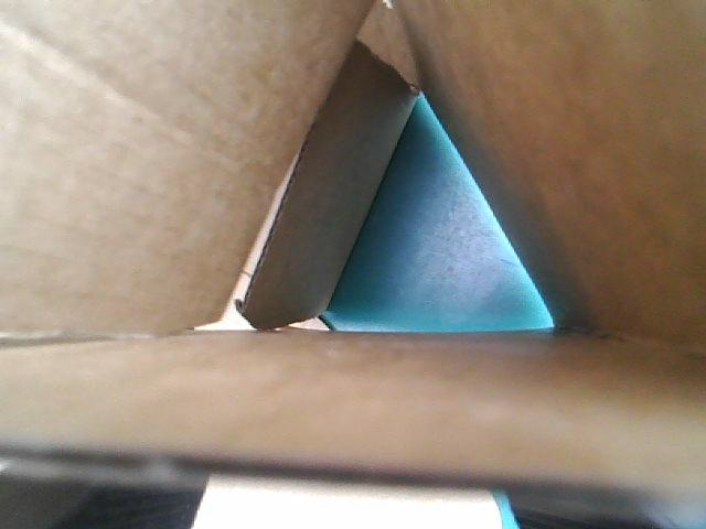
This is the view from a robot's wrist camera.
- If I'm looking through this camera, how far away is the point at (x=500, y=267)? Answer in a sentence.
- Relative to the camera, the point at (x=500, y=267) sits at a depth of 204 mm.
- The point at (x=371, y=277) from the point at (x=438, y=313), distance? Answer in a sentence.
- A string stretched from the point at (x=371, y=277) to the point at (x=438, y=313) would measure 30 mm.
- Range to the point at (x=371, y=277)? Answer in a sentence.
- The point at (x=371, y=277) appears at a camera distance of 218 mm.
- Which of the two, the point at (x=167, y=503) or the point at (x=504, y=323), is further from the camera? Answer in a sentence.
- Comparing the point at (x=167, y=503) with the point at (x=504, y=323), the object at greater depth is the point at (x=504, y=323).
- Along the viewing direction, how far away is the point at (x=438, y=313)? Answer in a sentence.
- The image puts the point at (x=438, y=313) at a depth of 209 mm.
